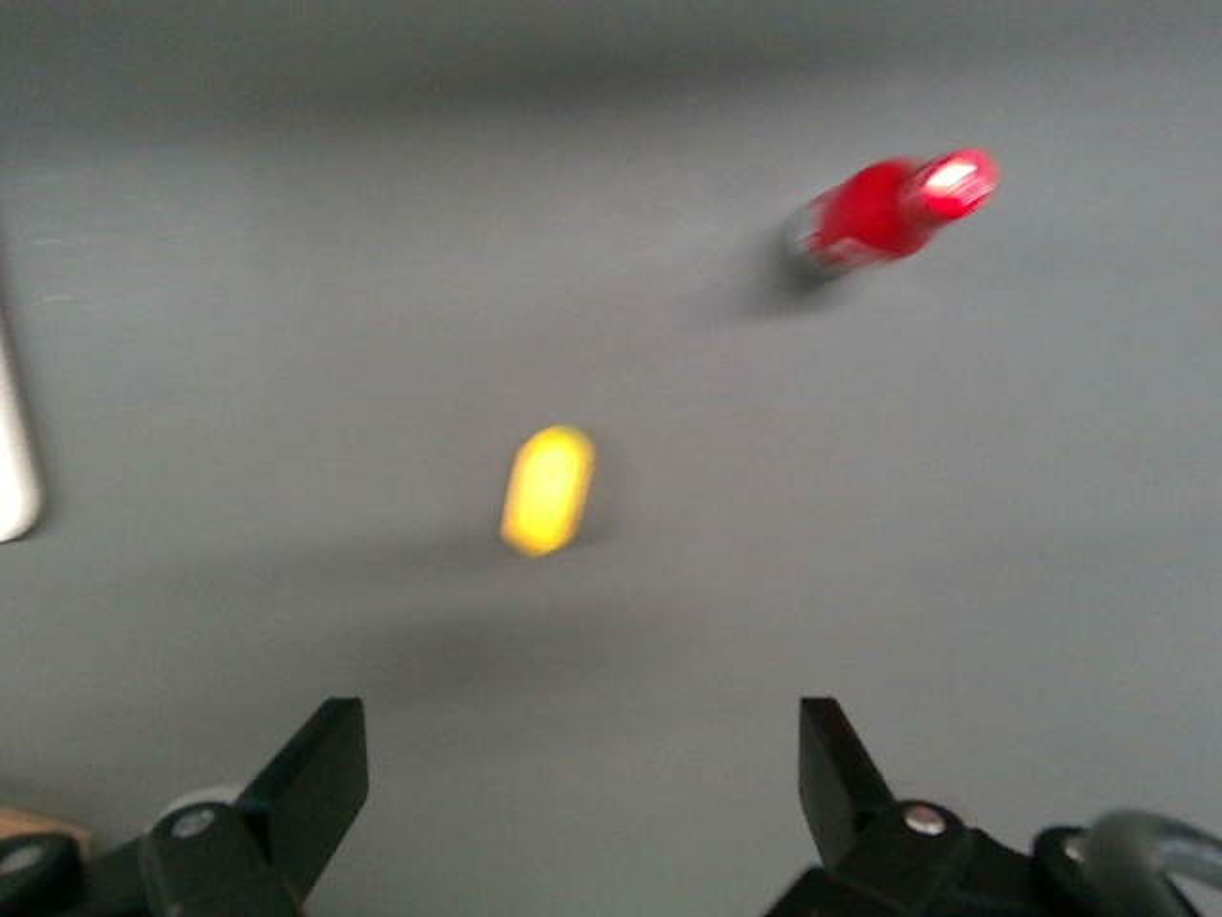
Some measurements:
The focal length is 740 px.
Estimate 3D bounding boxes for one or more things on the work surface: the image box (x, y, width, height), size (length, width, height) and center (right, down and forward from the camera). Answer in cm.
red bottle: [785, 149, 214, 130], [14.4, 4.8, 18.1], [18.6, -14.2, 39.5] cm
yellow capsule-shaped object: [500, 426, 96, 132], [8.4, 5.1, 4.0], [-4.1, 2.2, 48.7] cm

